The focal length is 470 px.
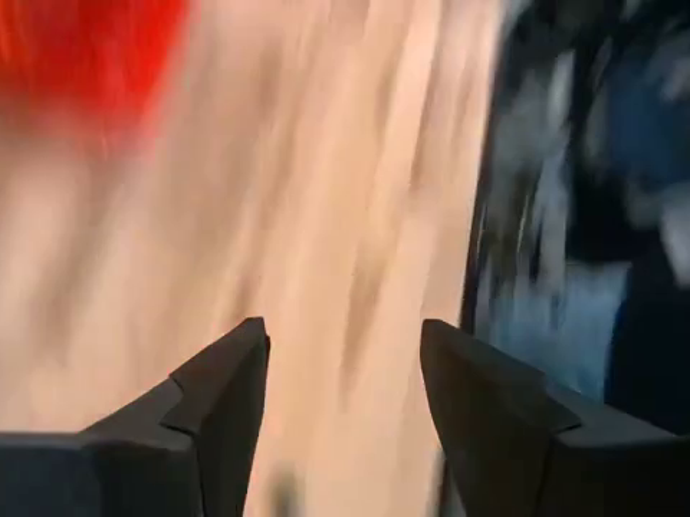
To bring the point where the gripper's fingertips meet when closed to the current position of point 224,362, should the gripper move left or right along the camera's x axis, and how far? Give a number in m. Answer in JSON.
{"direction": "left", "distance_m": 0.022}

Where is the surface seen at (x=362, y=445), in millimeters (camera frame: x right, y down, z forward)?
(13, 144, 358)

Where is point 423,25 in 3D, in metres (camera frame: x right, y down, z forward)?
(0.080, -0.243, 0.492)

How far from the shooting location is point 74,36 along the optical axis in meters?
0.21

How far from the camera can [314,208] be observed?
1.184 feet

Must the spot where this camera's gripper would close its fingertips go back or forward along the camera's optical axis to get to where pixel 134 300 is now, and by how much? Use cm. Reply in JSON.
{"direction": "forward", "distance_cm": 15.3}

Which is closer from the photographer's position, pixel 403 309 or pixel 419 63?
pixel 403 309

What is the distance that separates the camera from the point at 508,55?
600mm

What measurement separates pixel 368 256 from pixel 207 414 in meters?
0.33

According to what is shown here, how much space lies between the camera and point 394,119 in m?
0.44

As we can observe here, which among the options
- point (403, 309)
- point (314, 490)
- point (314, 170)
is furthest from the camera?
point (403, 309)

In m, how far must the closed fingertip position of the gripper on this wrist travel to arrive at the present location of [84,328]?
0.20

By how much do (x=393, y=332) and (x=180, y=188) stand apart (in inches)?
8.25

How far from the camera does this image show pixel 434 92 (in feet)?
1.60

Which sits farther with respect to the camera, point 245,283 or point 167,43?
point 245,283

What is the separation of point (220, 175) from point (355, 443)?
0.725 feet

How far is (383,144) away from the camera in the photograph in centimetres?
42.4

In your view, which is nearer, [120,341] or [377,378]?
[120,341]

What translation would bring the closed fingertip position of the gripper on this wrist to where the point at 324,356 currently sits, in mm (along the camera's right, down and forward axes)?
(-17, 53, 236)

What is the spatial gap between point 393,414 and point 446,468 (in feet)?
0.27

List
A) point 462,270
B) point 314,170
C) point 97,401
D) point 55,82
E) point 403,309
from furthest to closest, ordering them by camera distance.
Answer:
point 462,270, point 403,309, point 314,170, point 97,401, point 55,82

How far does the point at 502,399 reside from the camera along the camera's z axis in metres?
0.07

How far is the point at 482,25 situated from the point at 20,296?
22.23 inches

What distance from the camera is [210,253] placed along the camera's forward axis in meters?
0.30

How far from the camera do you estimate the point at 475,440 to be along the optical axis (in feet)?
0.27

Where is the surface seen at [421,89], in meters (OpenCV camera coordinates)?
(0.076, -0.169, 0.474)
